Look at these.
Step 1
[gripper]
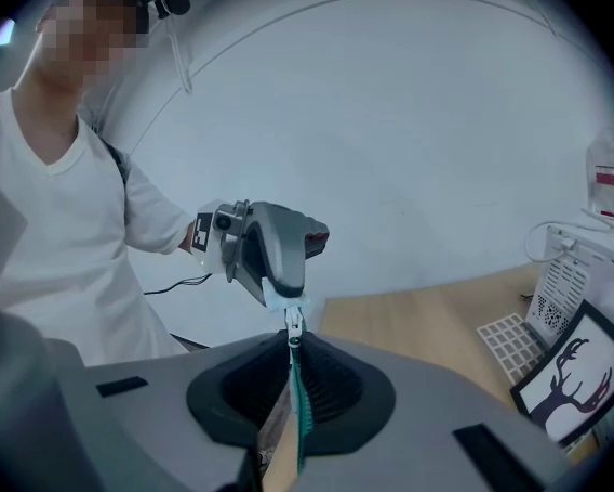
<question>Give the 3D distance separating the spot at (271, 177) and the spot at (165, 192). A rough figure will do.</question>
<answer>about 77 cm</answer>
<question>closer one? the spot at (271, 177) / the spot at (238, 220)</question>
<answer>the spot at (238, 220)</answer>
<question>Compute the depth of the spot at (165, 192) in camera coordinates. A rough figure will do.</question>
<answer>about 82 cm</answer>
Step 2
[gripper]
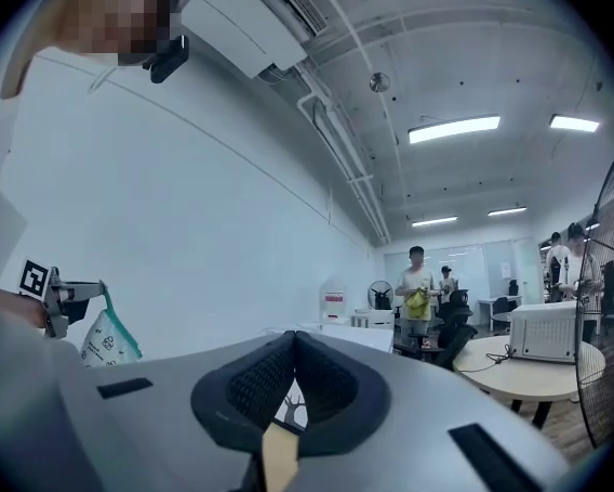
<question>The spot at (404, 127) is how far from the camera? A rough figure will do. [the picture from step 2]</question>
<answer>about 225 cm</answer>
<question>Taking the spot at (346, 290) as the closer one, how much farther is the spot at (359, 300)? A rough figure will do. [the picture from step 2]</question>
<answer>about 149 cm</answer>
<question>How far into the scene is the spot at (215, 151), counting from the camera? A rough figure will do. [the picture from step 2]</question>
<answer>about 93 cm</answer>
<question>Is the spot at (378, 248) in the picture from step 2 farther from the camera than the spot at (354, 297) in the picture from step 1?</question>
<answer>yep</answer>
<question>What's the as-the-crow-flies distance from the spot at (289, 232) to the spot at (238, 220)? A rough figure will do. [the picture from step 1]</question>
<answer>about 8 cm</answer>
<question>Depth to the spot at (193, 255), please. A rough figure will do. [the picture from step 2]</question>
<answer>about 77 cm</answer>
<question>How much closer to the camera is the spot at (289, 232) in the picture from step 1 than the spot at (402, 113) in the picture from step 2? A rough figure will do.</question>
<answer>185 cm</answer>
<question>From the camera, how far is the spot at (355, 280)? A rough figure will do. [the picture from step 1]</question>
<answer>about 70 cm</answer>
